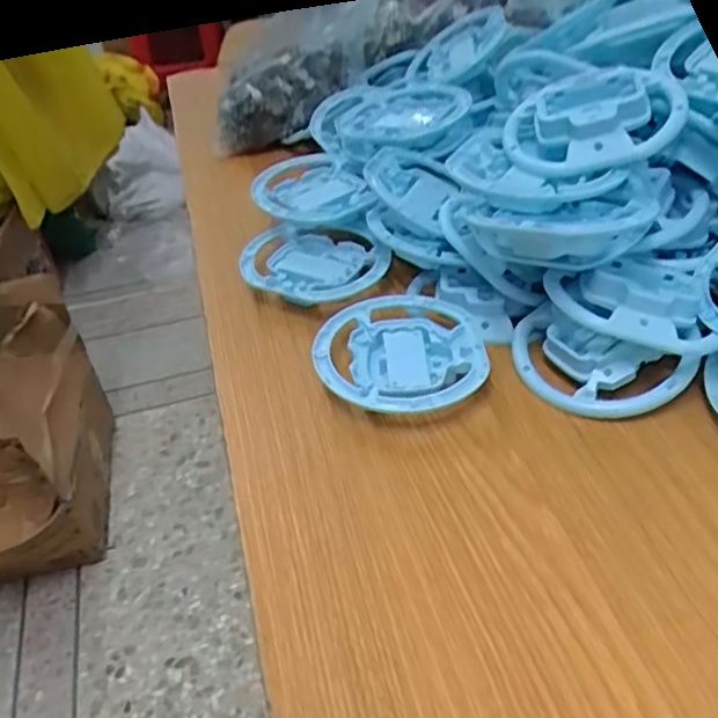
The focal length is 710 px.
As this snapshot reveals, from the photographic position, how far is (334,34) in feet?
2.112

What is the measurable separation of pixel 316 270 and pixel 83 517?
3.212 feet

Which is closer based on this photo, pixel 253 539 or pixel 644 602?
pixel 644 602

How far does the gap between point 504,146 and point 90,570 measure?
3.869 feet

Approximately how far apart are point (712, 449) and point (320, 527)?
212 millimetres

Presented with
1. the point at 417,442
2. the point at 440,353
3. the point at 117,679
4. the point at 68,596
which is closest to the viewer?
the point at 417,442

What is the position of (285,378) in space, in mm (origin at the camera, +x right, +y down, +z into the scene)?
(-46, 12, 448)

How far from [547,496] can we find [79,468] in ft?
3.880

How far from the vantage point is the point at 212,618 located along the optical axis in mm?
1205

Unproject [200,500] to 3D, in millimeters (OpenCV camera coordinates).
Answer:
(-319, 286, 1432)

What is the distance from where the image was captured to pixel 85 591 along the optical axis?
127.4cm

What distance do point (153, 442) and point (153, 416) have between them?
0.469 feet

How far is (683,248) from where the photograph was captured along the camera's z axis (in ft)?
1.465

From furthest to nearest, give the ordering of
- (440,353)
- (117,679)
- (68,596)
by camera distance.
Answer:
(68,596) > (117,679) > (440,353)

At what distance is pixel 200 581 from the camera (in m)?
1.263

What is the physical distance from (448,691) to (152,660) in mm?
994

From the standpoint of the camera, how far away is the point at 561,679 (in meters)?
0.289

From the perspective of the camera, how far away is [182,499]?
4.767 feet

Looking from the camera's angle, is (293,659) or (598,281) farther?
(598,281)

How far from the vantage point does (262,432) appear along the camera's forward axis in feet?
1.359

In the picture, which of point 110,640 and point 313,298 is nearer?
point 313,298

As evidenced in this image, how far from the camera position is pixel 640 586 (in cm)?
32.0

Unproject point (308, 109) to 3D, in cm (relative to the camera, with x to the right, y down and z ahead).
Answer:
(-4.9, -24.1, 68.6)
